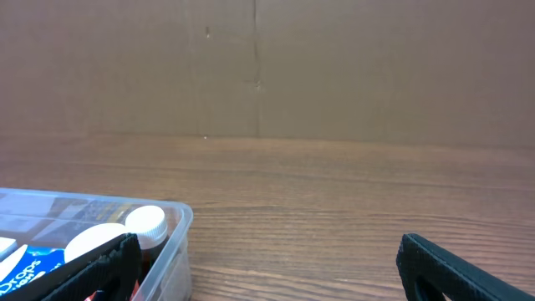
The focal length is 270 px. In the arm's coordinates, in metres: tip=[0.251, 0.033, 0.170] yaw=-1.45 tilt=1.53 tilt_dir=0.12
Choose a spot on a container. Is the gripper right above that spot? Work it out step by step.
Container: at (45, 216)
Where the gripper would land: below the image
Offset right in the image ≈ -0.241 m
Offset up in the image ≈ 0.157 m
Image right, in the arm's axes = (cos(yaw), sin(yaw)) = (cos(-1.45), sin(-1.45)) = (0.121, -0.993)
Image up, in the arm's axes = (-sin(yaw), cos(yaw)) = (0.993, 0.121)
Move = offset right · image right + offset up · image up = -0.241 · (0.121, -0.993) + 0.157 · (0.993, 0.121) = (0.127, 0.258) m
Goal = tip + move = (0.251, 0.033) + (0.127, 0.258) = (0.378, 0.291) m
Distance to move = √(0.127² + 0.258²) = 0.288 m
Lined up (within 0.02 m)? 0.288 ≥ 0.02, so no
